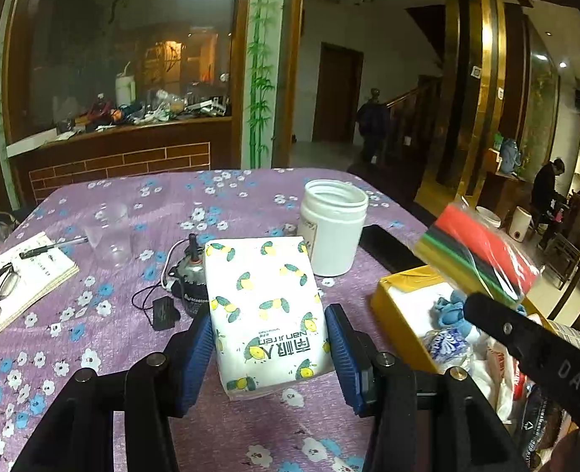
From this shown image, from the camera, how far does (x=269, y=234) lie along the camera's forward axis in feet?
1.248

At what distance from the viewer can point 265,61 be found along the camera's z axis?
0.999 meters

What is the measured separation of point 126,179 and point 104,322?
1.361 feet

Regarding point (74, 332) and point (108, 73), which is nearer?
point (74, 332)

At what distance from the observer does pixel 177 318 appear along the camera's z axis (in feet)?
0.726

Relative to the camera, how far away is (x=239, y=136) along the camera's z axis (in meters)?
1.039

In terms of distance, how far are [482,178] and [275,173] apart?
1932mm

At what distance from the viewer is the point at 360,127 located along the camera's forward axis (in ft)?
9.204

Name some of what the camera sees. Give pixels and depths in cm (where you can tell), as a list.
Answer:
- white plastic jar (333, 228): 27.6 cm
- clear cup (109, 236)

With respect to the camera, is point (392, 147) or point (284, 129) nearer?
point (284, 129)

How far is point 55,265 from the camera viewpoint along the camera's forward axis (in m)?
0.241

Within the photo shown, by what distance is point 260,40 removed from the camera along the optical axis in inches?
36.61

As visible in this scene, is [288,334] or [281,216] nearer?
[288,334]

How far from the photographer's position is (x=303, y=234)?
0.302m

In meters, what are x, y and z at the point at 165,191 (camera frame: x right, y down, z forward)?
(-0.240, -0.088, 0.454)

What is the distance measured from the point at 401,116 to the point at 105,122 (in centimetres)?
300.6

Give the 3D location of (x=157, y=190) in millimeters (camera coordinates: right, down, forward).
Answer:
(-260, -92, 457)

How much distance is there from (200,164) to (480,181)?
202.1cm
